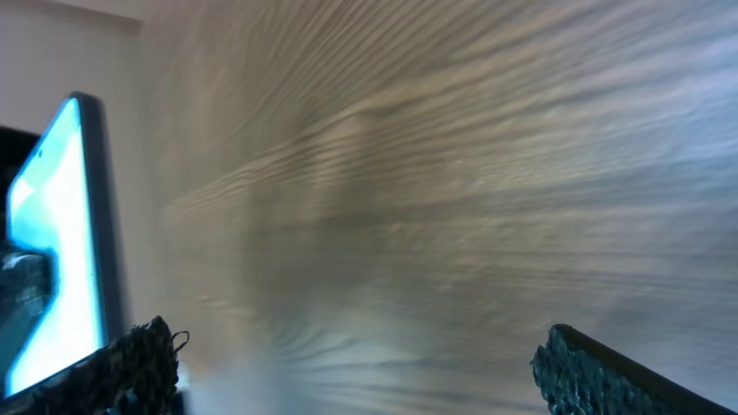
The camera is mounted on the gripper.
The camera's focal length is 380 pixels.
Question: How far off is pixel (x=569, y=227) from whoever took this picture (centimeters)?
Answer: approximately 15.5 cm

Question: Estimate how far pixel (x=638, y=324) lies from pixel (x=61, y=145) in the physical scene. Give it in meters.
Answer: approximately 0.251 m

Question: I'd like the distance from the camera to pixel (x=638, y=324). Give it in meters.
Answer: approximately 0.140 m

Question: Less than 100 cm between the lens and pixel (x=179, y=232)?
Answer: yes

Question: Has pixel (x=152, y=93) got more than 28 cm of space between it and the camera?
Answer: yes

